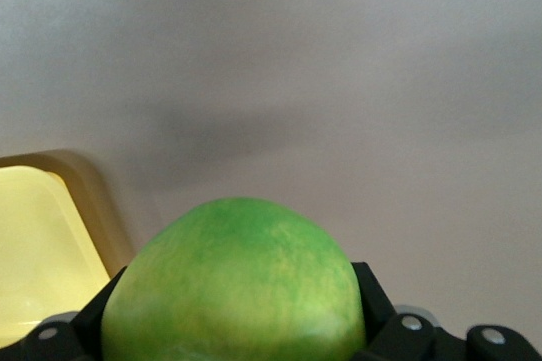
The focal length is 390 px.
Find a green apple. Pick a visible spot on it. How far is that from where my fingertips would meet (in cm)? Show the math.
Where the fingertips would meet: pixel (245, 272), depth ~ 16.4 cm
Green apple: pixel (243, 285), depth ~ 10.1 cm
Forward = object depth - fingertip depth = 10.1 - 16.4 = -6.3 cm
Right of the fingertips ~ 0.4 cm
Down from the fingertips ~ -1.9 cm
Straight-line distance = sqrt(forward**2 + right**2 + down**2) = sqrt((-6.3)**2 + 0.4**2 + (-1.9)**2) = 6.6 cm
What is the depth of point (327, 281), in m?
0.110
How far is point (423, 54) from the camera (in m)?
0.290
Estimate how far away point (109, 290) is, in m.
0.129
